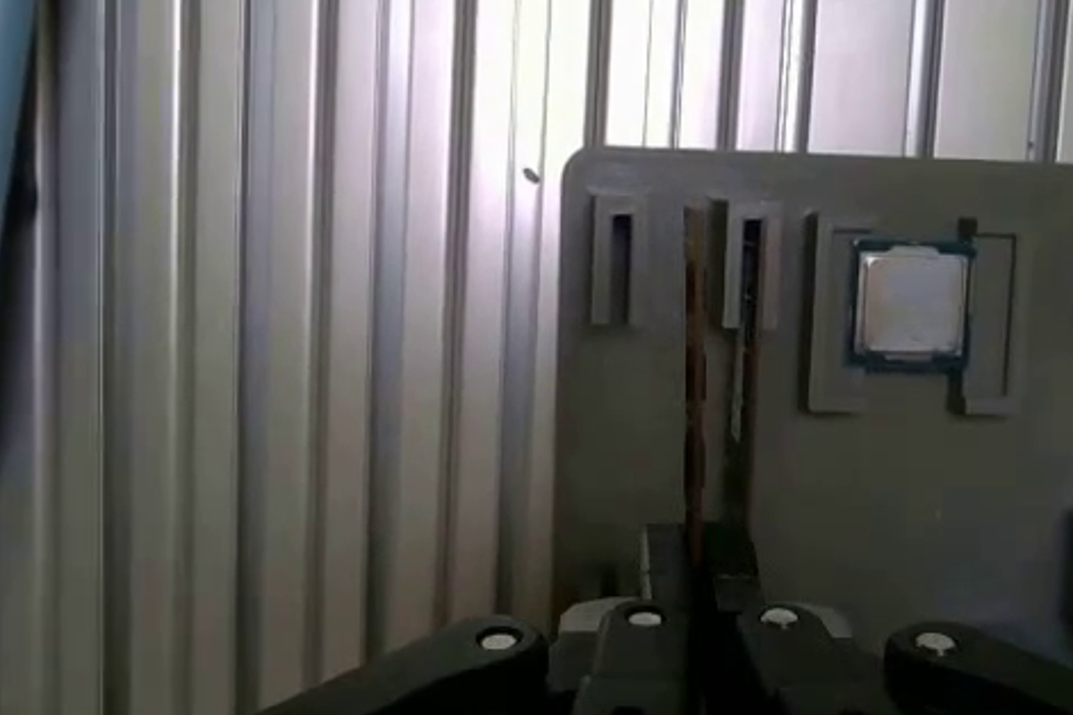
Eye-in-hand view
<question>Considering the gripper fingers open to 59 mm, is the square silver processor chip at [912, 301] narrow enough to fit between them?</question>
<answer>yes</answer>
<question>left or right: which way must the square silver processor chip at [912, 301] shift to be centred horizontally in the frame?</question>
<answer>left</answer>
